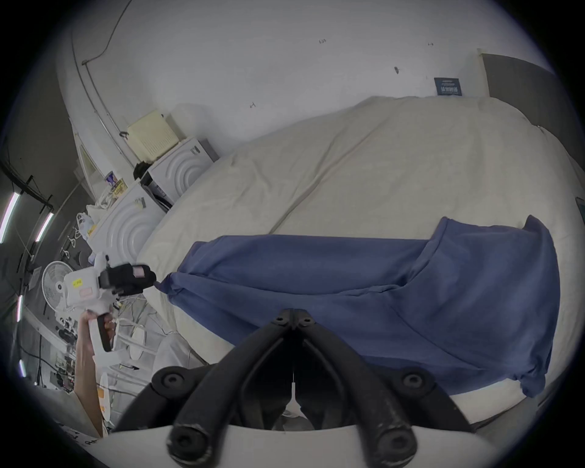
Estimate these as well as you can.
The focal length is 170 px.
- I need to know which of the shirt seen at 316,285 and the spot at pixel 163,346 is farther from the camera. Answer in JSON.
- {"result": "spot at pixel 163,346"}
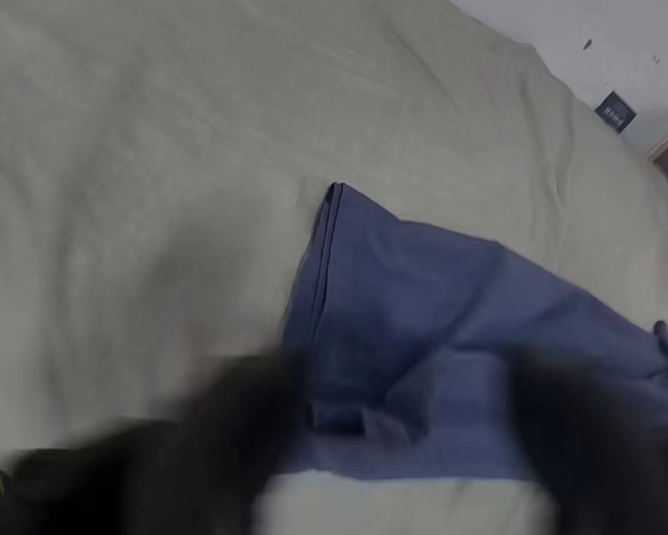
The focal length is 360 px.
- I need to know which of the spot at pixel 453,144 and the shirt seen at 449,323 is farther from the camera. Answer in JSON.
- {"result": "spot at pixel 453,144"}
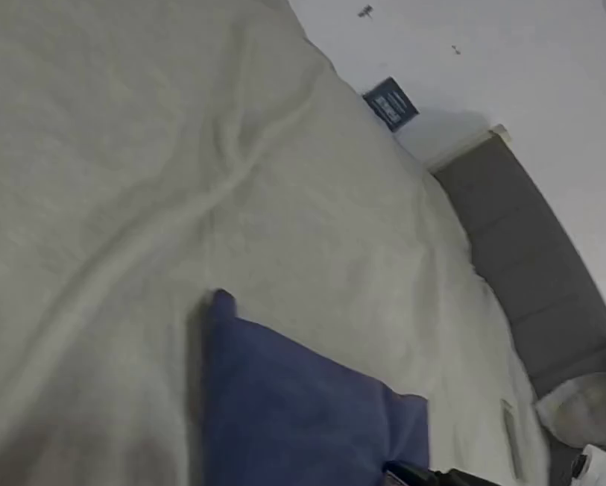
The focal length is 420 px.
- I need to know which of the grey headboard seen at 531,285 and the spot at pixel 9,31 is farther from the camera. Answer in JSON.
- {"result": "grey headboard seen at 531,285"}
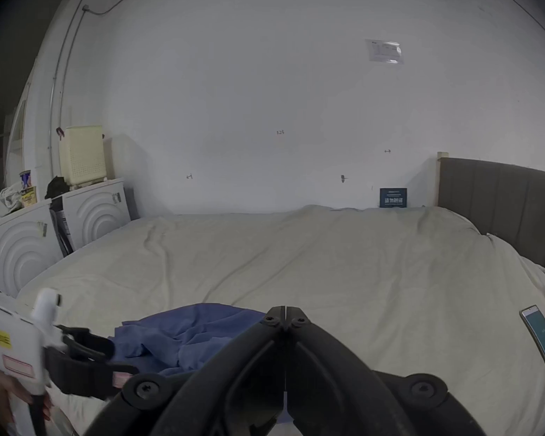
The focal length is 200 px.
- I need to know which of the spot at pixel 155,198 and the spot at pixel 153,332 is farther from the camera. Answer in JSON.
- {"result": "spot at pixel 155,198"}
